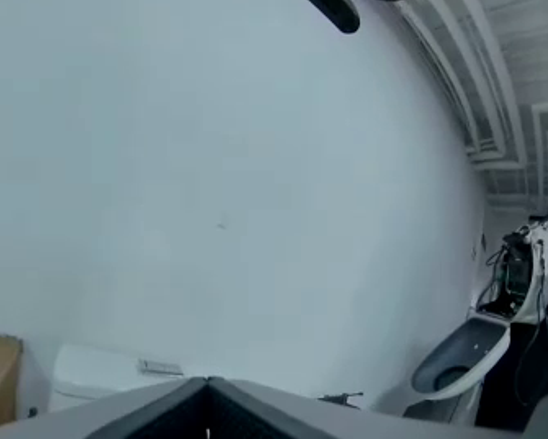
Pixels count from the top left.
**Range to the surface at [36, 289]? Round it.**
34 centimeters

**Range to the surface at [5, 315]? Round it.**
29 centimeters

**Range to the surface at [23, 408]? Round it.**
27 centimeters

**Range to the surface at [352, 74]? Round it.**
107 centimeters

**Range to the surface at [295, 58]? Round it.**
85 centimeters

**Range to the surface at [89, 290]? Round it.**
41 centimeters

